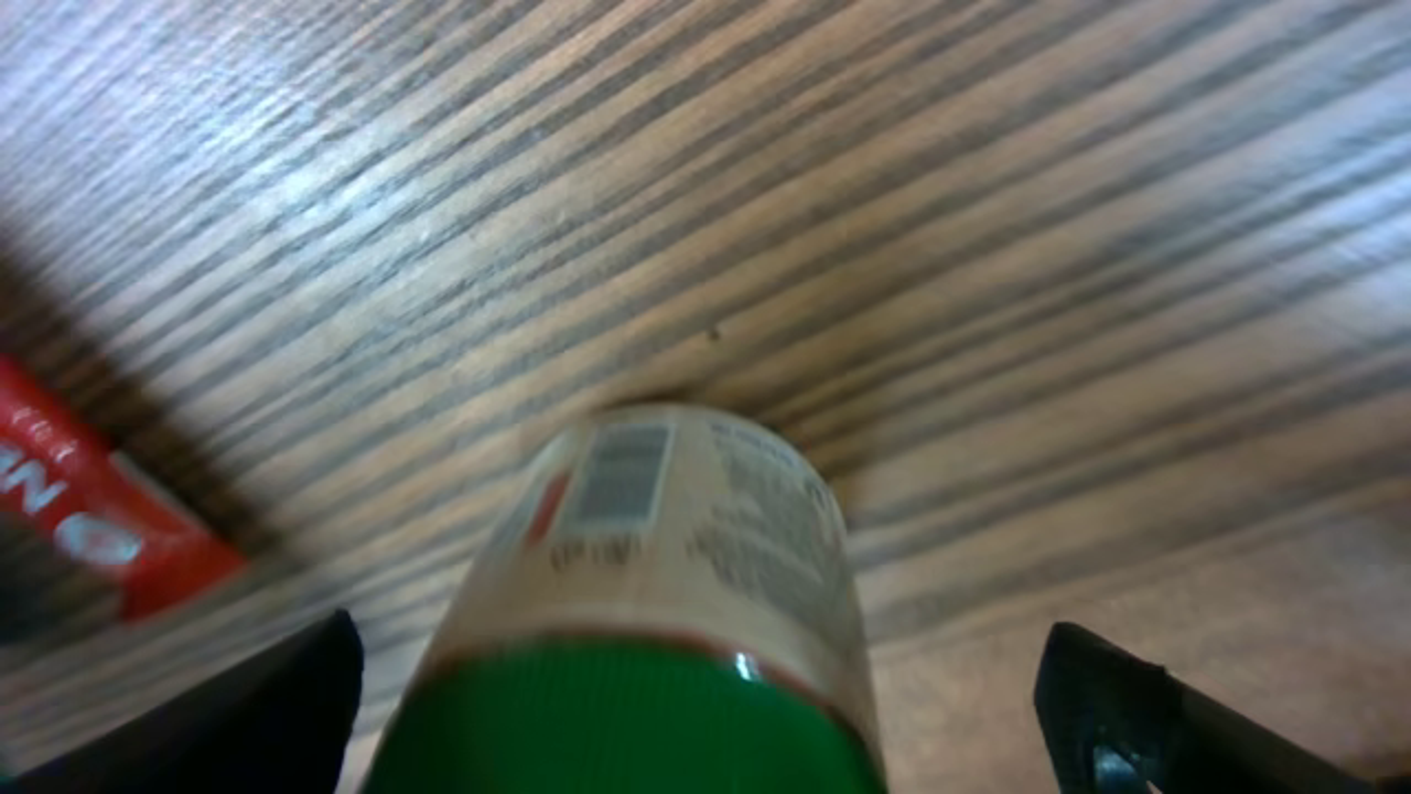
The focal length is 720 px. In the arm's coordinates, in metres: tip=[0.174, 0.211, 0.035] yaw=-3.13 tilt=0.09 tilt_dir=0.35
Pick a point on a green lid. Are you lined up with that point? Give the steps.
Green lid: at (596, 715)
Where the gripper would land: (721, 460)
Offset right in the picture ~ -0.008 m
Offset up in the picture ~ 0.015 m (measured in the arm's xy plane; from this camera angle, the point appears below the landing spot)
Picture right, in the arm's axes = (cos(yaw), sin(yaw)) = (cos(-3.13), sin(-3.13)) = (-1.000, -0.012)
Picture up, in the arm's axes = (-sin(yaw), cos(yaw)) = (0.012, -1.000)
Move = offset right * picture right + offset up * picture up = -0.008 * (-1.000, -0.012) + 0.015 * (0.012, -1.000) = (0.008, -0.015) m
Target = tip + move = (0.174, 0.211) + (0.008, -0.015) = (0.182, 0.196) m
Length of the move = sqrt(0.008**2 + (-0.015)**2) = 0.017 m
Lined up (within 0.02 m)? 0.017 < 0.02, so yes
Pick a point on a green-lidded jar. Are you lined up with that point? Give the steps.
Green-lidded jar: at (644, 662)
Where the gripper would land: (721, 460)
Offset right in the picture ~ -0.004 m
Offset up in the picture ~ 0.016 m (measured in the arm's xy plane; from this camera angle, the point appears below the landing spot)
Picture right, in the arm's axes = (cos(yaw), sin(yaw)) = (cos(-3.13), sin(-3.13)) = (-1.000, -0.012)
Picture up, in the arm's axes = (-sin(yaw), cos(yaw)) = (0.012, -1.000)
Move = offset right * picture right + offset up * picture up = -0.004 * (-1.000, -0.012) + 0.016 * (0.012, -1.000) = (0.004, -0.016) m
Target = tip + move = (0.174, 0.211) + (0.004, -0.016) = (0.178, 0.195) m
Length of the move = sqrt(0.004**2 + (-0.016)**2) = 0.016 m
Lined up (within 0.02 m)? 0.016 < 0.02, so yes
